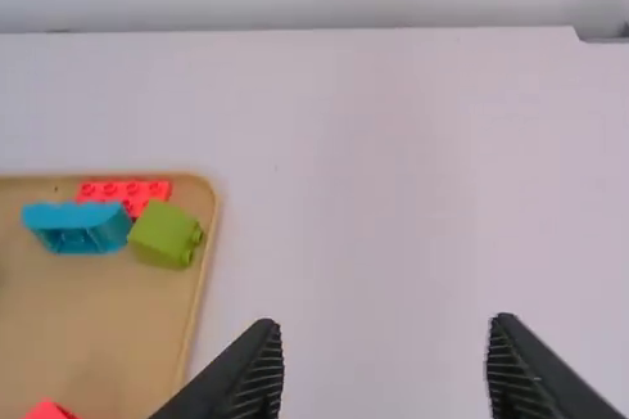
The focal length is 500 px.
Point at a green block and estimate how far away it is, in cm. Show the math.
Location: (164, 234)
Opposite edges: (137, 220), (194, 251)
Apparent span = √((194 − 137)² + (251 − 220)²) = 65 px
Physical span ≈ 4.1 cm
Distance = focal length × physical span / apparent span = 500 × 4.1 / 65 = 31.5 cm
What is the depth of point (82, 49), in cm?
49.1
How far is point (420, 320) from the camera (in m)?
0.31
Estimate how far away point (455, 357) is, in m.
0.29
